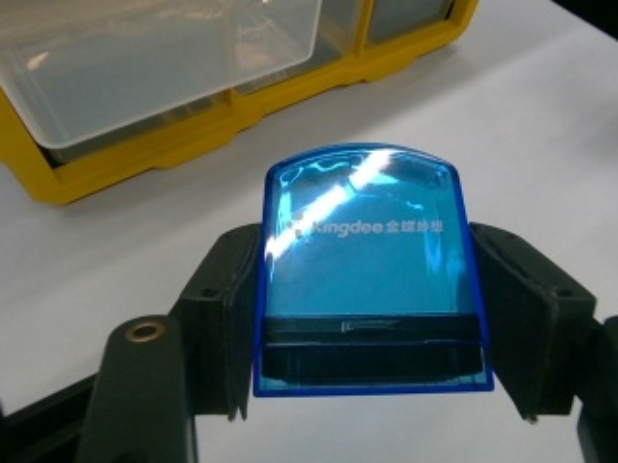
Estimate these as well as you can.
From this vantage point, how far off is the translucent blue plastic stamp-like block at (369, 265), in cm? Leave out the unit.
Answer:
8.9
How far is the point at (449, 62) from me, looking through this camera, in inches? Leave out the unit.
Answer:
15.6
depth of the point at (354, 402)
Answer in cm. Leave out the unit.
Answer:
22.0
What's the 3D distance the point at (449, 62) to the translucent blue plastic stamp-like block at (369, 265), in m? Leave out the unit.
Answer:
0.371
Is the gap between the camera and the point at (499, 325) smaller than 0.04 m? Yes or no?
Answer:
No
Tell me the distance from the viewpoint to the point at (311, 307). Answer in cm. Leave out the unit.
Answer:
8.6
